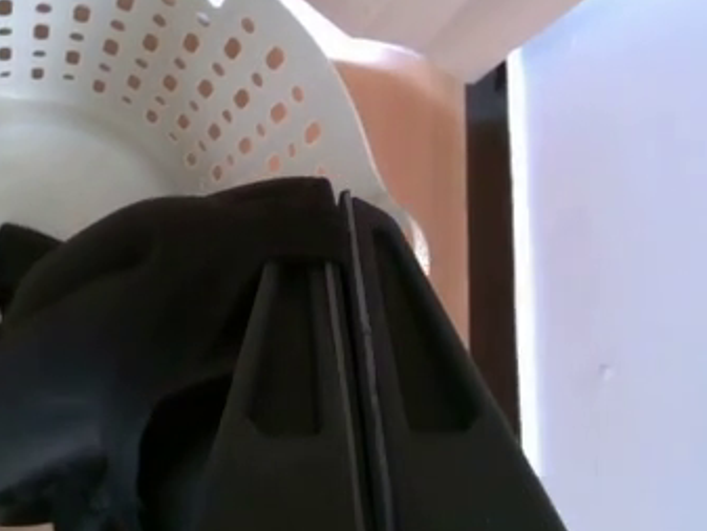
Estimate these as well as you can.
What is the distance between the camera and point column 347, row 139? Its depth is about 20.0 in.
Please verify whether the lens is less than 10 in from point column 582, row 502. no
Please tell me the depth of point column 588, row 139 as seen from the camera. Point column 588, row 139 sits about 31.1 in away.
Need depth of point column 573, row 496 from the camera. I'd say 27.9 in.
